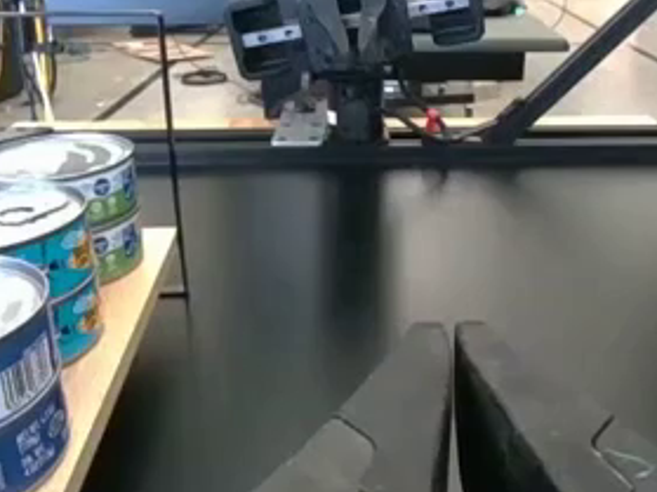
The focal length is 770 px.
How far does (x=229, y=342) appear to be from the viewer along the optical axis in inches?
18.59

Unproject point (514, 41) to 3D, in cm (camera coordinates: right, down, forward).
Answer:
(29.0, -31.8, 115.7)

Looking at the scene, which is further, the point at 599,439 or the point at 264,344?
the point at 264,344

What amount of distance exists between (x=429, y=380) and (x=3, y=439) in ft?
0.71

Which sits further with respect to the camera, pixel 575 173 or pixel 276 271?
pixel 575 173

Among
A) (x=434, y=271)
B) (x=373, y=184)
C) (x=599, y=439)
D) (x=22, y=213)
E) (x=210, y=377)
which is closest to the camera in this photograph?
(x=599, y=439)

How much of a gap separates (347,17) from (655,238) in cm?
29.6

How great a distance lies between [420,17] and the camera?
1.831ft

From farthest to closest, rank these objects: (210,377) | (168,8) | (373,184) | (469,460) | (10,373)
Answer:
(168,8)
(373,184)
(210,377)
(10,373)
(469,460)

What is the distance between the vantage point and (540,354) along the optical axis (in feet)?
1.45

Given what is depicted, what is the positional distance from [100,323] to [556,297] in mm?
294

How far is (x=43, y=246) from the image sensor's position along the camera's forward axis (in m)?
0.33

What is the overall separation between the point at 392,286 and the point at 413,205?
158 millimetres

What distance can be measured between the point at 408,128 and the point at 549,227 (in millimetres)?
254

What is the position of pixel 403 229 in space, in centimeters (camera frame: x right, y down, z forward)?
(6.3, -1.4, 62.2)

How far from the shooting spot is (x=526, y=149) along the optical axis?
77.0 cm

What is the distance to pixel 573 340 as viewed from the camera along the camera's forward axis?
1.498 feet

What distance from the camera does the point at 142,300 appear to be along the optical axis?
404 millimetres

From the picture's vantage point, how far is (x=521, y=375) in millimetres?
85

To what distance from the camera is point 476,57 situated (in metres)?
1.16

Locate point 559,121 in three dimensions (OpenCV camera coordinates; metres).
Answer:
(0.261, -0.141, 0.841)

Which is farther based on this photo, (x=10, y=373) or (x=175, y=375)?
(x=175, y=375)

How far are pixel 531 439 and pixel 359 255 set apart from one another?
1.682 feet
